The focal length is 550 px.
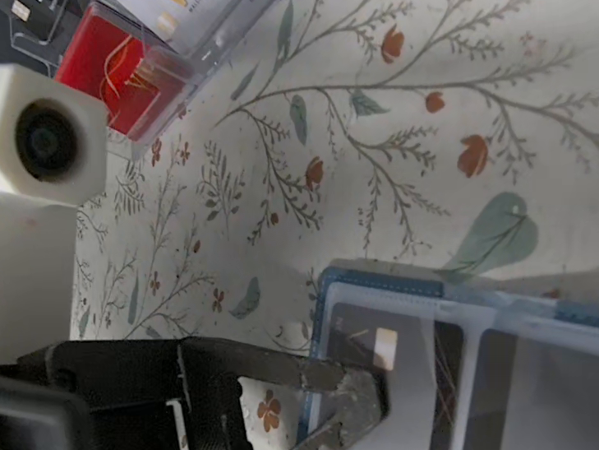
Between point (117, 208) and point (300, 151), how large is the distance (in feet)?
0.744

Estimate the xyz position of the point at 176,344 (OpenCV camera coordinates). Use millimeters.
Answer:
(-43, 41, 199)

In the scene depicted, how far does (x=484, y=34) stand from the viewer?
16.6 cm

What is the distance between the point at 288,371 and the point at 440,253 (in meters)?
0.058

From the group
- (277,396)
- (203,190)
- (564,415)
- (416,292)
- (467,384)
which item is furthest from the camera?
(203,190)

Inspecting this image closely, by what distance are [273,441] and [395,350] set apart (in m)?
0.092

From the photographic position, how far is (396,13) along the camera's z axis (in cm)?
20.0

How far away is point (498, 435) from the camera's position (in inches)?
4.82

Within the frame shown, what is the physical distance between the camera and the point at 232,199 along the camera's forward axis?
27.9 cm

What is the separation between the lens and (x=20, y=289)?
17.3cm

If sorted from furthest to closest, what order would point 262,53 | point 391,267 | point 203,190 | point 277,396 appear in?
point 203,190 → point 262,53 → point 277,396 → point 391,267

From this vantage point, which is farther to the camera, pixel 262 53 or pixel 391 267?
pixel 262 53

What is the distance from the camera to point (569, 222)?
133mm

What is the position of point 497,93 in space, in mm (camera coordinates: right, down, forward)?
(56, -34, 159)

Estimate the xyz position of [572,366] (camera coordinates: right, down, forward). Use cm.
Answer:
(5.8, 2.8, 10.9)

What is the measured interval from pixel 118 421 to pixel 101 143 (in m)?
0.082

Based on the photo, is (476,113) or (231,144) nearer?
(476,113)

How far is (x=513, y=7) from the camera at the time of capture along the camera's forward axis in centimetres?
15.9

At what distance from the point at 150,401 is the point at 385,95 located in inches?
4.93

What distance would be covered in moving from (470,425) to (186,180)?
23.4cm

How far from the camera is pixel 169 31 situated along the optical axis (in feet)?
0.996

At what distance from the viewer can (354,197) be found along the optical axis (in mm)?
204
